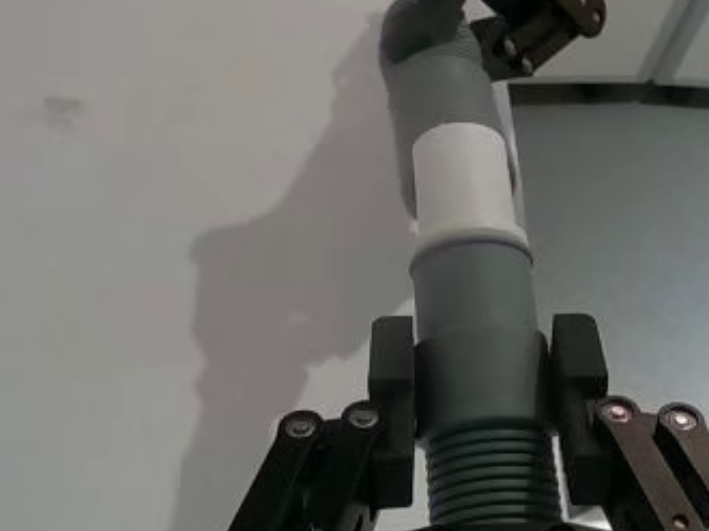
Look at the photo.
Operator: which is deeper pixel <626, 489> or pixel <372, 22>
Robot: pixel <372, 22>
Operator: which is deeper pixel <366, 291> or pixel <218, 527>
Robot: pixel <366, 291>
Operator: which is deeper pixel <230, 495> or pixel <222, 18>
Robot: pixel <222, 18>
Operator: Camera distance of pixel <576, 293>? Round it.
Robot: approximately 135 centimeters
